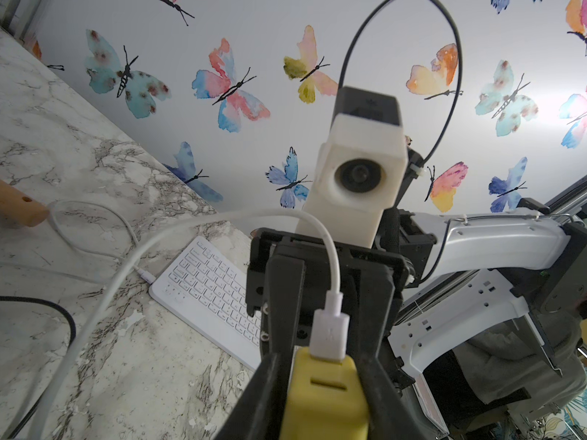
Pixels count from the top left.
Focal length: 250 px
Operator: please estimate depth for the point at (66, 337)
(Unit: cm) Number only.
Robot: 24.4
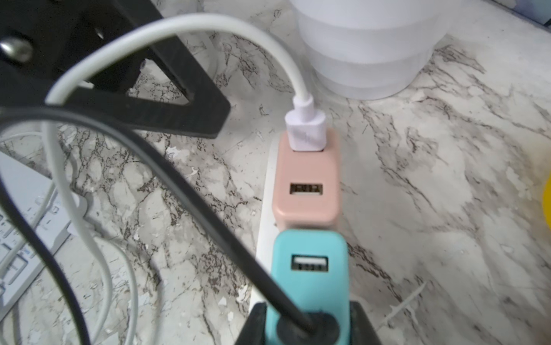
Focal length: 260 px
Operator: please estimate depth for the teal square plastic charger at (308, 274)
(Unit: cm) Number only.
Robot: 8.0
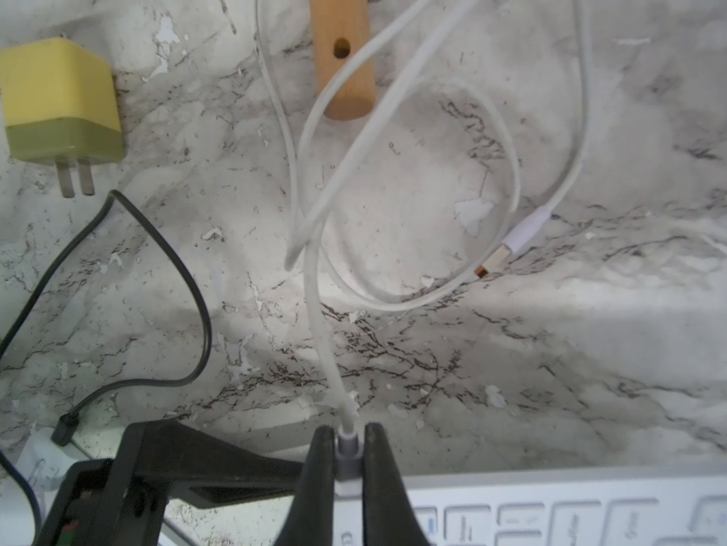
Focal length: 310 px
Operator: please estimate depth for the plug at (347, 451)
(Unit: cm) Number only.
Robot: 8.7
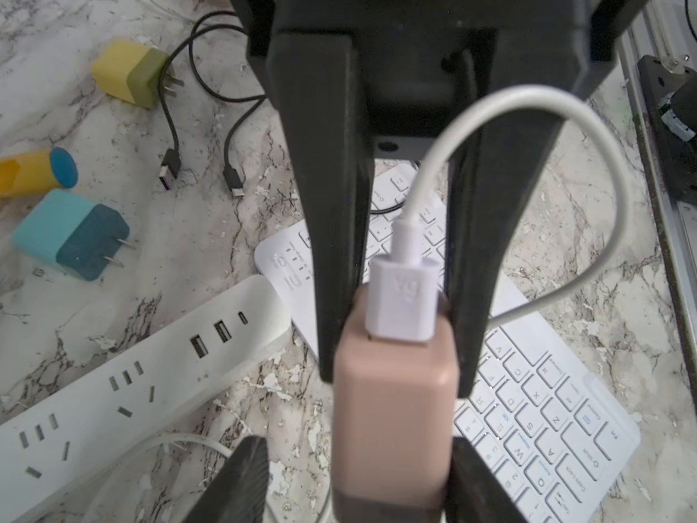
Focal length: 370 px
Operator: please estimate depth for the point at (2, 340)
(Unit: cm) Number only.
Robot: 21.8
